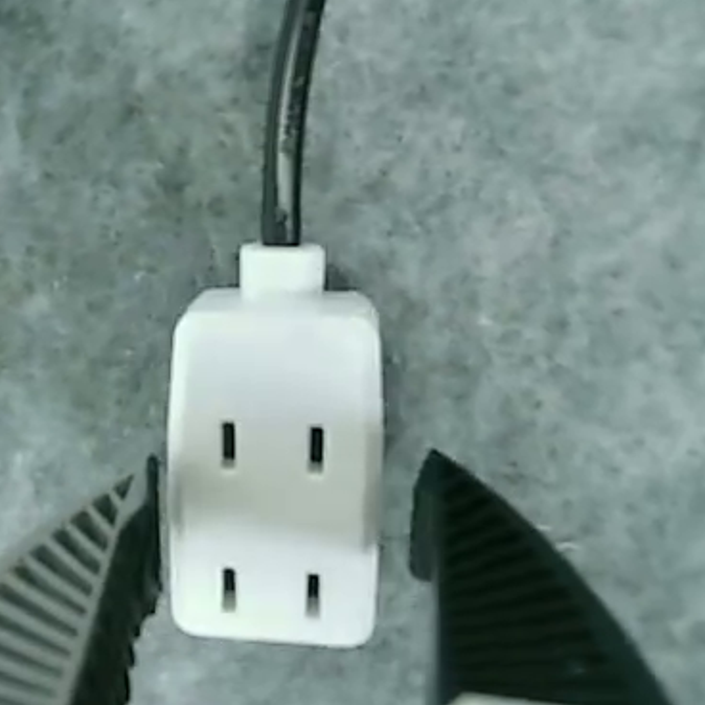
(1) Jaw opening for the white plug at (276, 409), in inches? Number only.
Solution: 1.1
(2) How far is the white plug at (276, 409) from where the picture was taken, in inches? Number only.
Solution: 4.5
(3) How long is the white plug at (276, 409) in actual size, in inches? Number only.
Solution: 2.1
